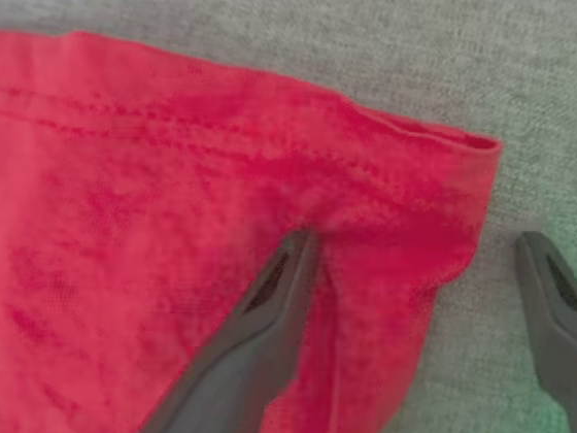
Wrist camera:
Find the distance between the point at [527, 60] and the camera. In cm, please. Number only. 11.0
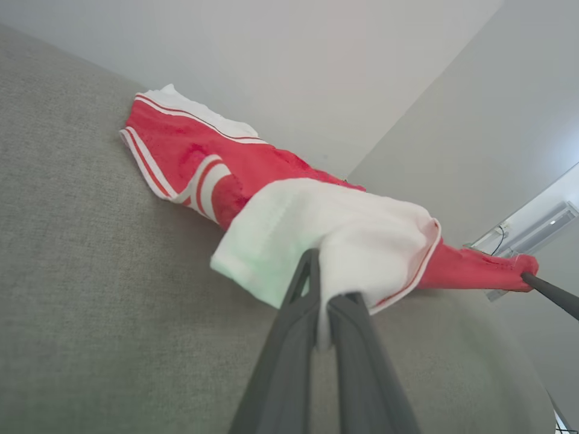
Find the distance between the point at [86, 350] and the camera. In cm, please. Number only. 15.6
